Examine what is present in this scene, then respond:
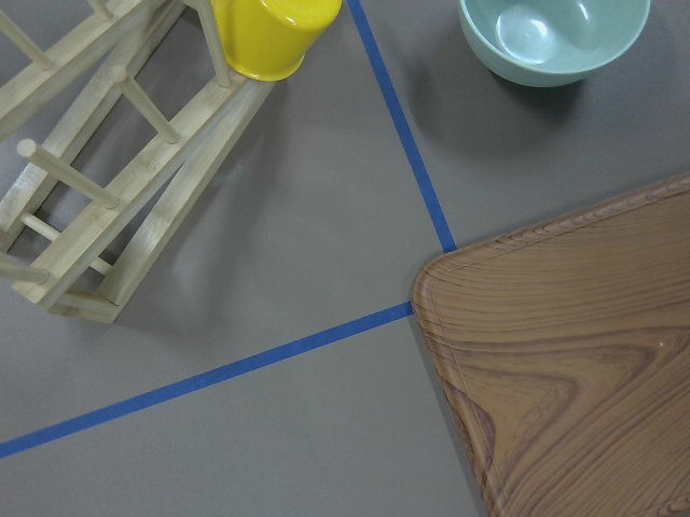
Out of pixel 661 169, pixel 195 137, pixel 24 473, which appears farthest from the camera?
pixel 661 169

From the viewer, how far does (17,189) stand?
372mm

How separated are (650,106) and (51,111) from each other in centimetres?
46.9

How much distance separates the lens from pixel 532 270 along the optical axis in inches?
13.96

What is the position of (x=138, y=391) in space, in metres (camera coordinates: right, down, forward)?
(-0.148, 0.093, 0.358)

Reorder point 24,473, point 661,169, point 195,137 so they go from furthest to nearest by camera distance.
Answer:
1. point 661,169
2. point 24,473
3. point 195,137

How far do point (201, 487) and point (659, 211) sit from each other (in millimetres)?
378

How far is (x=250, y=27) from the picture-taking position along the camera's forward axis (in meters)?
0.310

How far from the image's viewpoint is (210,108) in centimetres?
33.5

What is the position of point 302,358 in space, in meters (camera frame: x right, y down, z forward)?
(-0.031, 0.069, 0.359)

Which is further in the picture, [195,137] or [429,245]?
[429,245]

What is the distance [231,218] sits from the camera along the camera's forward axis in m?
0.380

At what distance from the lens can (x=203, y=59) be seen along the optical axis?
404 mm

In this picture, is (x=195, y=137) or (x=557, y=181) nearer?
(x=195, y=137)

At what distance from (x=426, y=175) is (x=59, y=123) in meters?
0.281

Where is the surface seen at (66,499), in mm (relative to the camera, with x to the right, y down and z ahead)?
(-194, 165, 346)

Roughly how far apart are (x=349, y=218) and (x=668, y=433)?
26.3cm

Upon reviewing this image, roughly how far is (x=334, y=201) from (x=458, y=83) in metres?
0.137

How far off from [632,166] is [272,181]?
274 mm

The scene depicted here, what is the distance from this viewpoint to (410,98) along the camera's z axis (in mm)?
394

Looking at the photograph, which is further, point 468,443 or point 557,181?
point 557,181

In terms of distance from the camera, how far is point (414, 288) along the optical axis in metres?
0.358

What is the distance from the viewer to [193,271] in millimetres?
373
